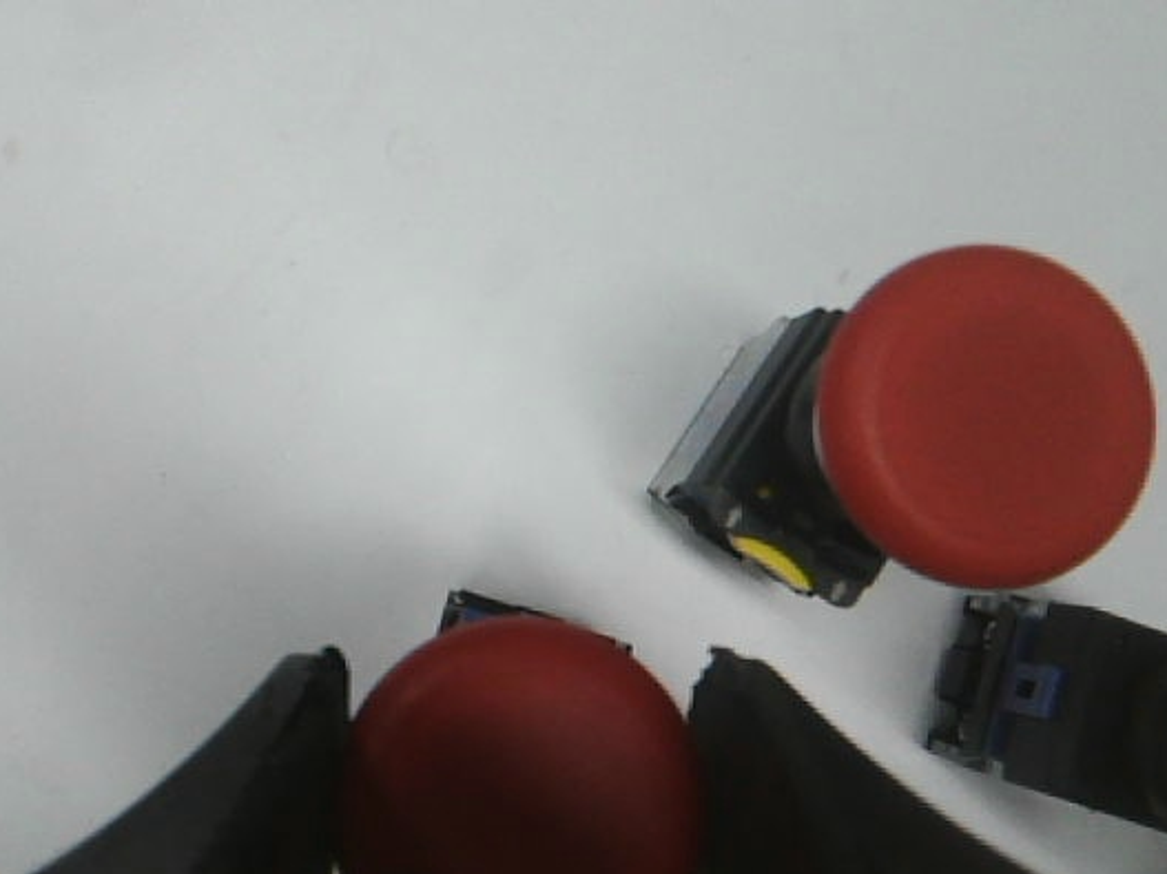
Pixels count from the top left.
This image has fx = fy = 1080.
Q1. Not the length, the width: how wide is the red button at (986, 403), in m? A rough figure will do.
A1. 0.04 metres

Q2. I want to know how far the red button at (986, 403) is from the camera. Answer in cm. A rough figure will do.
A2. 12 centimetres

